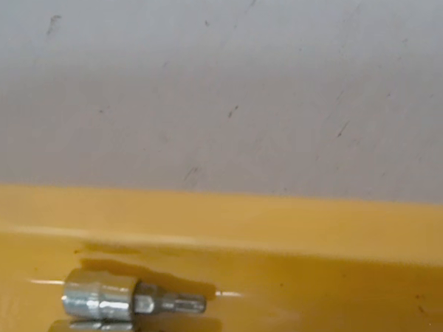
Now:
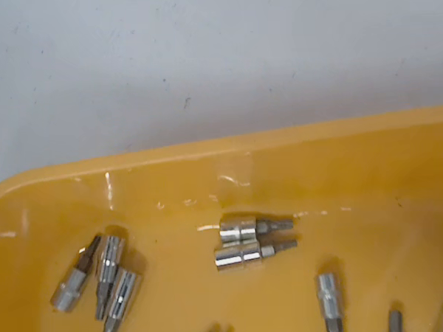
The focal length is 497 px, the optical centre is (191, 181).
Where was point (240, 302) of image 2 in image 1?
out of view
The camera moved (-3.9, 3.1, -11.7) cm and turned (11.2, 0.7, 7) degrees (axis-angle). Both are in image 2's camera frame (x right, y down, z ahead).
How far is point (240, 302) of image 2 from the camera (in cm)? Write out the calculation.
In image 1: out of view, so can't triangulate
Depth ≈ 22.4 cm
